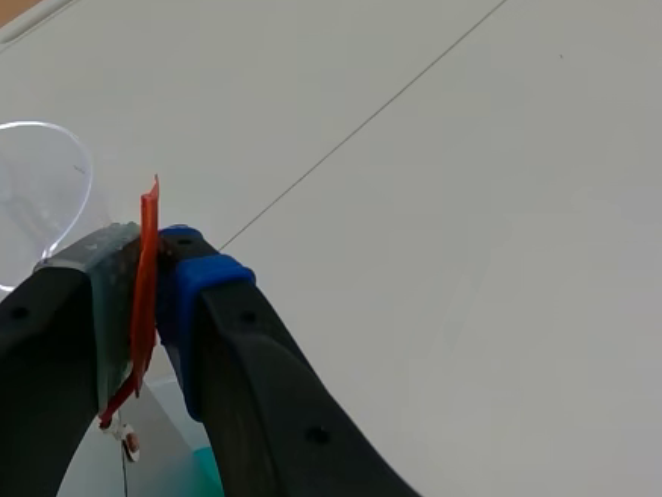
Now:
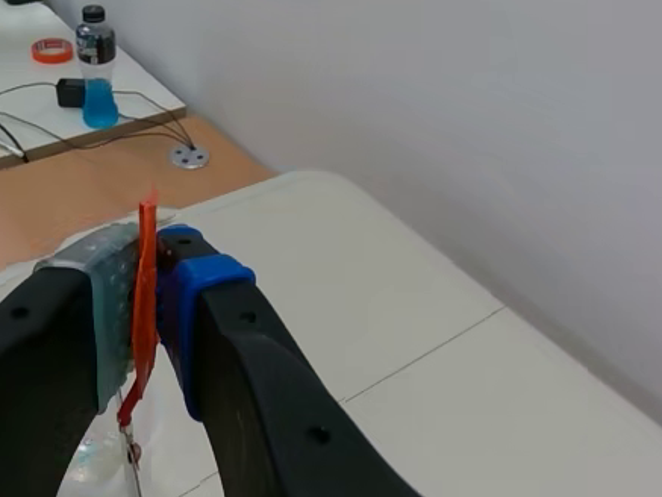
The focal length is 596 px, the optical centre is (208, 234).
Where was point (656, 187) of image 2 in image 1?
out of view
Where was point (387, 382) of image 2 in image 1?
[428, 70]
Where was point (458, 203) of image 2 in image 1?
out of view
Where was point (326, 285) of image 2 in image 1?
out of view
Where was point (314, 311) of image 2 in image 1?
[311, 18]
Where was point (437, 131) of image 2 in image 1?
out of view
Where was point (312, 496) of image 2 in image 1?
on the gripper
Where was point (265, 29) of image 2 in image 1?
out of view
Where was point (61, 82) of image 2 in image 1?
out of view
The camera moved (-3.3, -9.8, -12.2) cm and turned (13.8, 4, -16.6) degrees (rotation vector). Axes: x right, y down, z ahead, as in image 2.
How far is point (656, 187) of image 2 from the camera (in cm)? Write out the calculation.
In image 1: out of view, so can't triangulate
Depth by eye ≈ 54.7 cm
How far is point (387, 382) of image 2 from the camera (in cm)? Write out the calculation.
In image 1: (428, 70)
Lens distortion: small
Corrected for the turn = (428, 70) rotated by (-13.8, -4, 16.6) degrees = (393, 278)
Shift in y = 278 − 382 = -104 px
Pixels from centre = 278 − 234 = 44 px
Depth = (focal length × move down − pixels from centre × move ahead) ÷ shift = (596 × (-9.8) − 44 × (-12.2)) ÷ (-104) = (-5840.8 − (-536.8)) ÷ (-104) = -5304 ÷ (-104) = 51.0 cm
